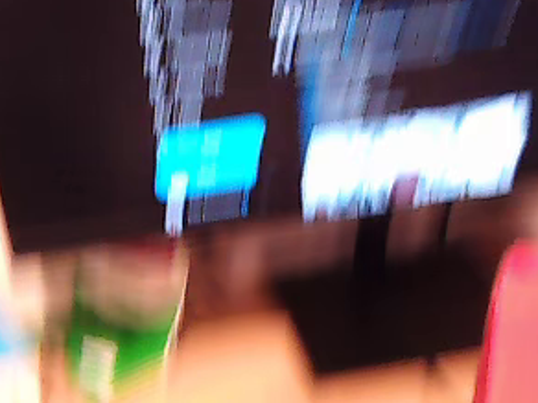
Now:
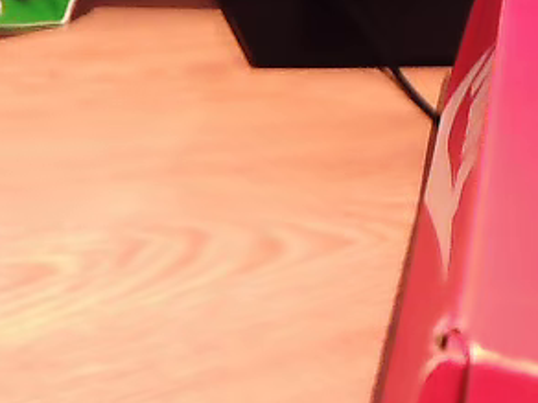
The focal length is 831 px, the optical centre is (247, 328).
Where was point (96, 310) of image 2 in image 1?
out of view
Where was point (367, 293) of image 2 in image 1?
out of view
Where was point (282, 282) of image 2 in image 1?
out of view
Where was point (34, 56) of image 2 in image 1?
out of view
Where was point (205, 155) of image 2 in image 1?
out of view
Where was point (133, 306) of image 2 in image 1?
out of view
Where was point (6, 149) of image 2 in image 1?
out of view
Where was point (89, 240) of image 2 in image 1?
out of view
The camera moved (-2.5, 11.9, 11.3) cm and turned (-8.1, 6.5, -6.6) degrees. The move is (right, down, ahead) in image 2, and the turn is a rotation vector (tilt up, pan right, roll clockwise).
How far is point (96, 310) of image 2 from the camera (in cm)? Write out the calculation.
Match in image 1: out of view, so can't triangulate
Depth ≈ 29.8 cm
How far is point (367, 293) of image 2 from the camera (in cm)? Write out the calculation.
Match in image 1: out of view, so can't triangulate
Depth ≈ 32.3 cm
